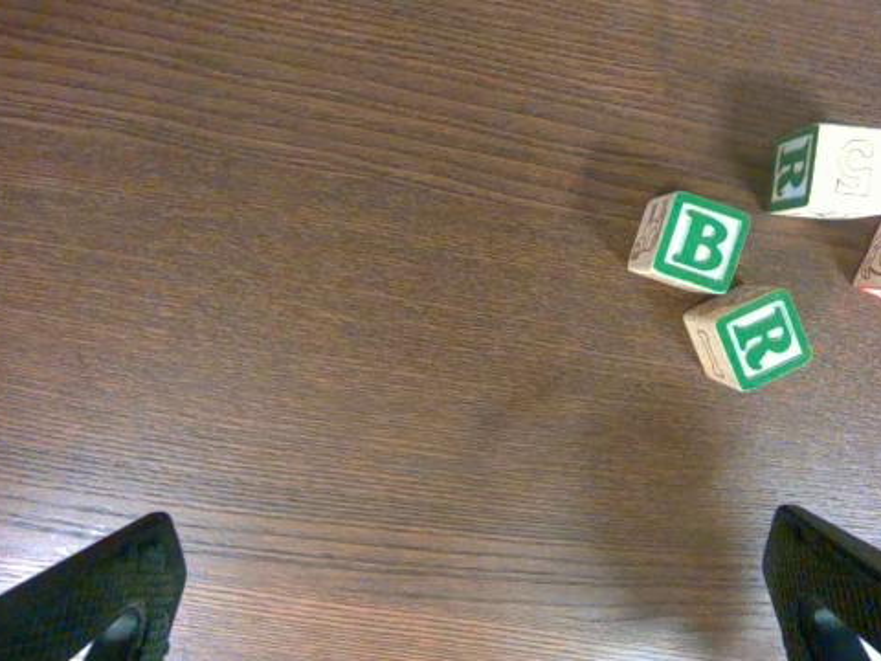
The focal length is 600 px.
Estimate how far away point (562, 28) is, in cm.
23.3
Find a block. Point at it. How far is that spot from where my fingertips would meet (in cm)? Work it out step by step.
Where the fingertips would meet: pixel (474, 543), depth ≈ 9.5 cm
Block: pixel (691, 237), depth ≈ 21.2 cm
Forward = object depth - fingertip depth = 21.2 - 9.5 = 11.7 cm
Right of the fingertips ≈ 7.6 cm
Down from the fingertips ≈ -6.8 cm
Straight-line distance = sqrt(forward^2 + right^2 + down^2) = sqrt(11.7^2 + 7.6^2 + (-6.8)^2) = 15.5 cm
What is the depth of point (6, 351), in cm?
23.7
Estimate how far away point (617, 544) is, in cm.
25.5
